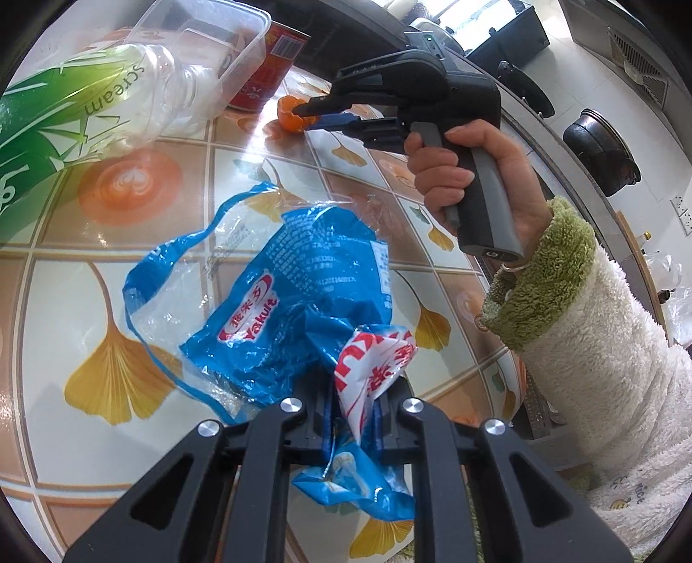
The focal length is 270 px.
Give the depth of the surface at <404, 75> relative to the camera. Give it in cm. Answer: 13.3 centimetres
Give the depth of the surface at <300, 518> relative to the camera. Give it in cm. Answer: 7.9 centimetres
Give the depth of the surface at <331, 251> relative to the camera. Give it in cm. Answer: 9.8 centimetres
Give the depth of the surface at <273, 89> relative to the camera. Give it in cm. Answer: 18.5 centimetres
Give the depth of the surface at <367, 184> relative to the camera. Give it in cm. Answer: 25.0 centimetres
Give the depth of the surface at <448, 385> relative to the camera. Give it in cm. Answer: 17.0 centimetres
